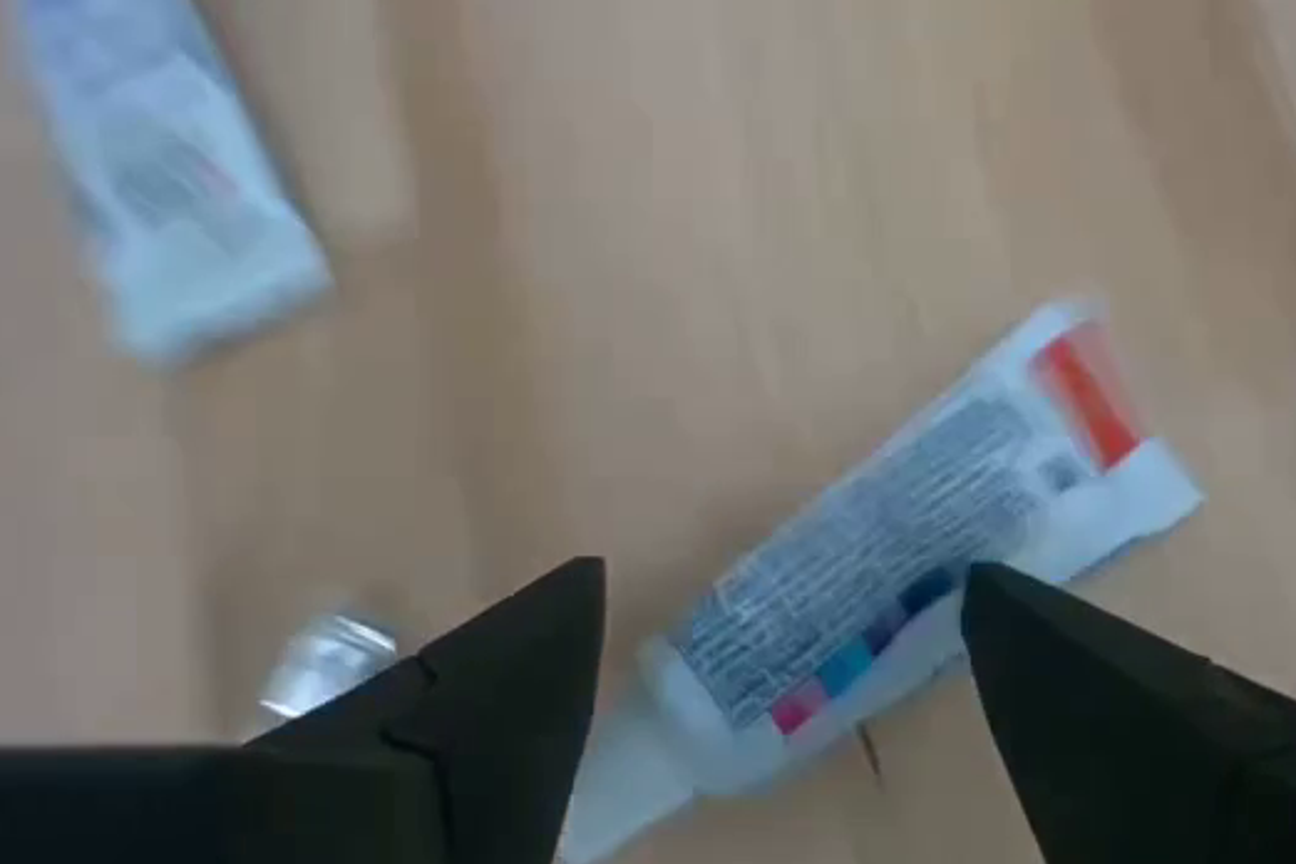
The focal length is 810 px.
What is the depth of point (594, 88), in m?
0.13
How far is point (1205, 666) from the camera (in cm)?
7.5
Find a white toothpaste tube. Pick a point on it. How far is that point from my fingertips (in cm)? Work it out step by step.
Where the fingertips would meet: at (802, 590), depth ≈ 10.9 cm
White toothpaste tube: at (1021, 480), depth ≈ 11.5 cm
Ahead = object depth - fingertip depth = 11.5 - 10.9 = 0.6 cm
Right of the fingertips ≈ 3.2 cm
Down from the fingertips ≈ -1.5 cm
Straight-line distance = sqrt(ahead^2 + right^2 + down^2) = sqrt(0.6^2 + 3.2^2 + (-1.5)^2) = 3.6 cm
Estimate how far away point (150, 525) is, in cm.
12.7
